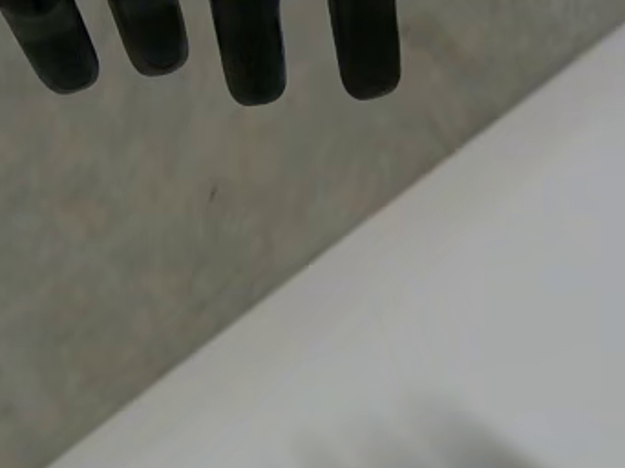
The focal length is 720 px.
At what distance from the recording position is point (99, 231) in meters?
0.602

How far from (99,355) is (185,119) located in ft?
0.688

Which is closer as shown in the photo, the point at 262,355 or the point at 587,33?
the point at 262,355

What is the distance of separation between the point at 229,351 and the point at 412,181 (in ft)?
0.754

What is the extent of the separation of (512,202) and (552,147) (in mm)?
72

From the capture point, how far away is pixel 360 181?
651 mm

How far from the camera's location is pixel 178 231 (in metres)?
0.616

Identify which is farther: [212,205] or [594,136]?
[212,205]

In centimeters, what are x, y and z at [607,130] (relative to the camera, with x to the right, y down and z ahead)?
(21.5, -7.5, 51.1)

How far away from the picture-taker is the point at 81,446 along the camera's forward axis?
0.595m

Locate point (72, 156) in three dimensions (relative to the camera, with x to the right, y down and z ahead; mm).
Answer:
(-190, -61, 590)

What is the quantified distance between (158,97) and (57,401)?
264mm

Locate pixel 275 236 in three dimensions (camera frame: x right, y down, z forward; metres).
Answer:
(-0.032, 0.003, 0.637)

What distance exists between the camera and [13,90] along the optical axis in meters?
0.576

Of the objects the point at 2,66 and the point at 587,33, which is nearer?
the point at 2,66

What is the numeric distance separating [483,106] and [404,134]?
0.084 meters

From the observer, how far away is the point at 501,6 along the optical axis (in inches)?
26.29

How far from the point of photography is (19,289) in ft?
1.938

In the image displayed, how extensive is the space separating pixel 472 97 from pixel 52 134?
0.367m

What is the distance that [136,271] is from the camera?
2.005ft

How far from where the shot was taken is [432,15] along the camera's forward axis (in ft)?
2.139
